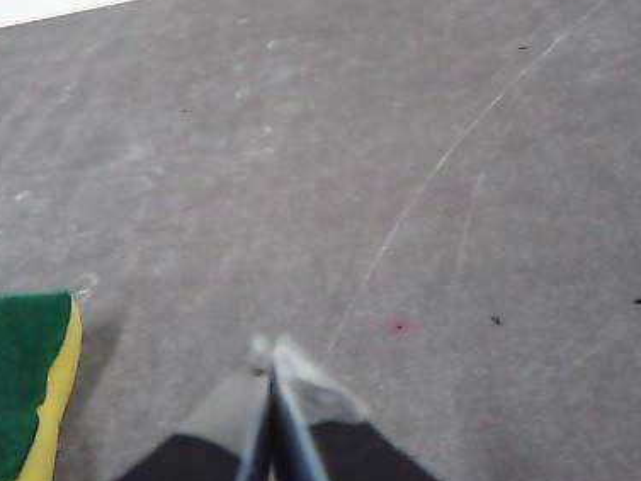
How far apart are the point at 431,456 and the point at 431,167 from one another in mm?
177

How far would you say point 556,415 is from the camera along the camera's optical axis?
26.2cm

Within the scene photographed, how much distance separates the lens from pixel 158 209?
415 millimetres

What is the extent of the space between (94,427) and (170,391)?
32 mm

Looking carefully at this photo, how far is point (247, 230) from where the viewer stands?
1.259 feet

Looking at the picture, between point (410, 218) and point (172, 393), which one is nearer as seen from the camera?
point (172, 393)

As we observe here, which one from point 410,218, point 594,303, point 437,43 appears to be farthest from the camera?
point 437,43

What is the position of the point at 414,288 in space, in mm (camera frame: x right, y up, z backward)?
(39, -20, -325)

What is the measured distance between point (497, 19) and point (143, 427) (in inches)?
14.80

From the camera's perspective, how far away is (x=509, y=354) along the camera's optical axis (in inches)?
11.27

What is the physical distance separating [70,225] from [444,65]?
0.250 m

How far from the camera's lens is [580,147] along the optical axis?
1.260 feet

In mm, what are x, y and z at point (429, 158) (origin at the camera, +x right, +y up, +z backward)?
(57, 43, -403)

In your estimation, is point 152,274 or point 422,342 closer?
point 422,342

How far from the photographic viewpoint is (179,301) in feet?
1.143

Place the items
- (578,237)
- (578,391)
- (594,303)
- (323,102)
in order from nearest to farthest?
(578,391) < (594,303) < (578,237) < (323,102)

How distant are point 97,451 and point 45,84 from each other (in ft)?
1.350

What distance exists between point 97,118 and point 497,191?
0.976ft

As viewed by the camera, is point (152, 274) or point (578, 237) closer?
point (578, 237)

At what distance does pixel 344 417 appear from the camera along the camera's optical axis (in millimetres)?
103

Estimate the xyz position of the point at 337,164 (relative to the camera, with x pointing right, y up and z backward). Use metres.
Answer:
(0.009, 0.042, -0.417)

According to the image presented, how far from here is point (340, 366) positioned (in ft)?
0.976

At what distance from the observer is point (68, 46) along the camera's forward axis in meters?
0.674
